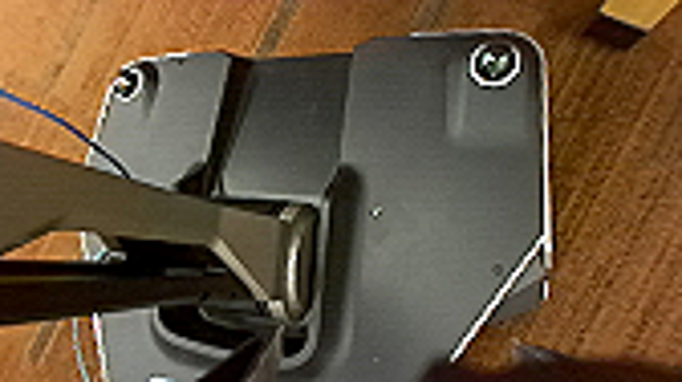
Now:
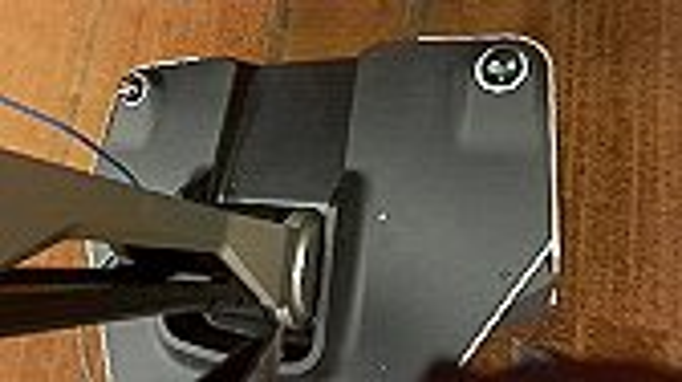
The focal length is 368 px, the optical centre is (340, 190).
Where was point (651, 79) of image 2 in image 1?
[608, 159]
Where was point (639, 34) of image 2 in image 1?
[619, 111]
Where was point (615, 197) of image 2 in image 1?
hidden
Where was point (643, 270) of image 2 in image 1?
[519, 324]
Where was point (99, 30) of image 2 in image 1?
out of view
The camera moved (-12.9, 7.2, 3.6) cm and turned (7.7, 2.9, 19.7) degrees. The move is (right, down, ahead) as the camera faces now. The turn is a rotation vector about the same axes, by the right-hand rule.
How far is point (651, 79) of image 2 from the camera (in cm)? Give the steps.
Same point in image 1: (608, 159)
Lens distortion: small
With the camera's turn undone = (608, 159) rotated by (-7.7, -2.9, -19.7) degrees = (560, 127)
Parallax in x = 560 - 651 = -91 px
Pixels from centre = 560 - 340 = 220 px
Depth = (focal length * move right - pixels from centre * move ahead) / parallax = (368 * (-12.9) - 220 * 3.6) / (-91) = (-4747.2 - 792) / (-91) = -5539.2 / (-91) = 60.9 cm
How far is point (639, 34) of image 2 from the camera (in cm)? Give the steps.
Same point in image 1: (619, 111)
Lens distortion: small
With the camera's turn undone = (619, 111) rotated by (-7.7, -2.9, -19.7) degrees = (551, 83)
Parallax in x = 551 - 639 = -88 px
Pixels from centre = 551 - 340 = 211 px
Depth = (focal length * move right - pixels from centre * move ahead) / parallax = (368 * (-12.9) - 211 * 3.6) / (-88) = (-4747.2 - 759.6) / (-88) = -5506.8 / (-88) = 62.6 cm
